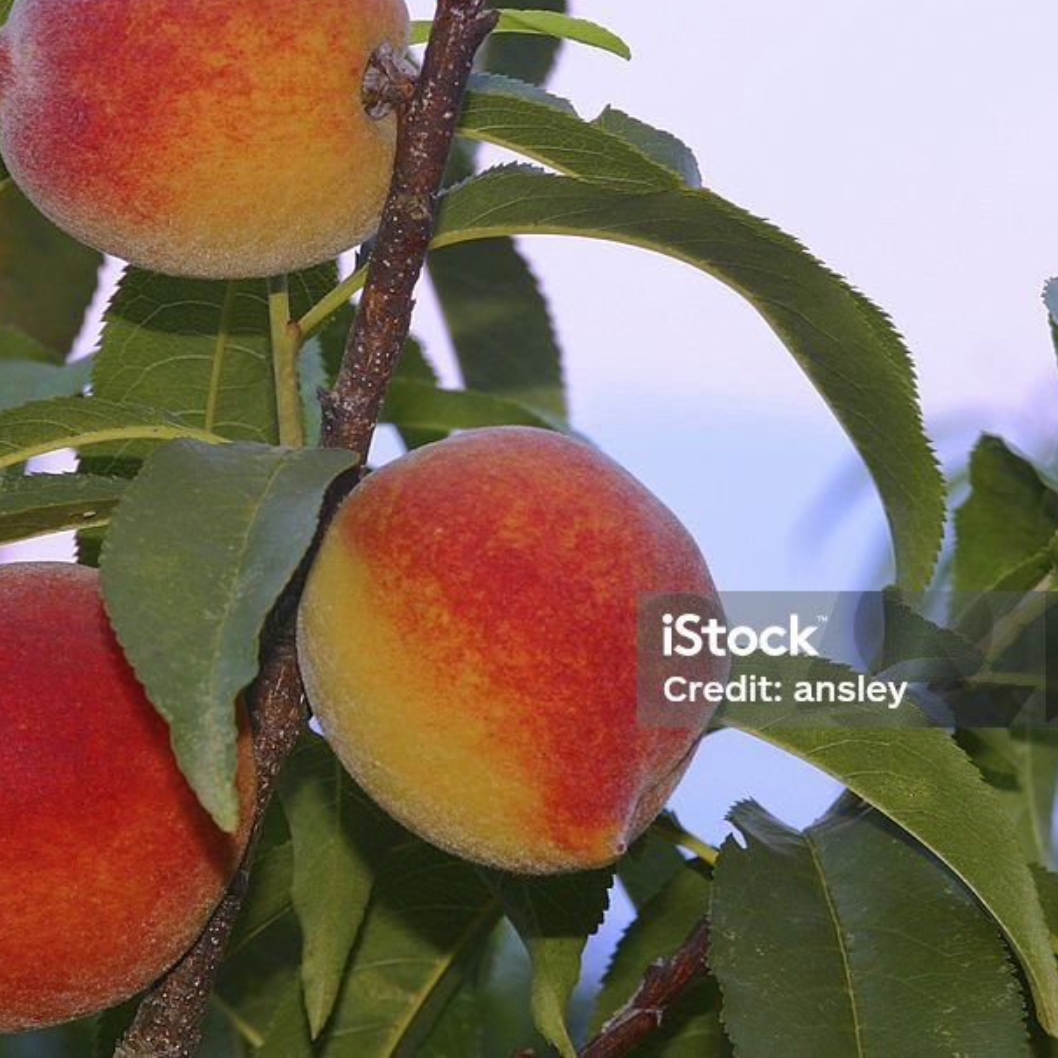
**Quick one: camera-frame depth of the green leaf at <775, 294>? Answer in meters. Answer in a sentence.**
Seen from the camera, the green leaf at <775, 294> lies at a depth of 0.45 m.

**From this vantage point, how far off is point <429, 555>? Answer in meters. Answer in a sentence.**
The camera is separated from point <429, 555> by 0.41 m.

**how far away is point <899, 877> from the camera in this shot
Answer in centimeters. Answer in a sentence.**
Relative to the camera, point <899, 877> sits at a depth of 48 cm.

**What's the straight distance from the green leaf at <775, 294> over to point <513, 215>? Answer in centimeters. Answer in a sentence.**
The Euclidean distance from the green leaf at <775, 294> to point <513, 215> measures 4 cm.

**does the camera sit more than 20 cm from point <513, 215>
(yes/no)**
yes

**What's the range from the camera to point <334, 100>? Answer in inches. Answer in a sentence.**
Point <334, 100> is at a depth of 16 in.

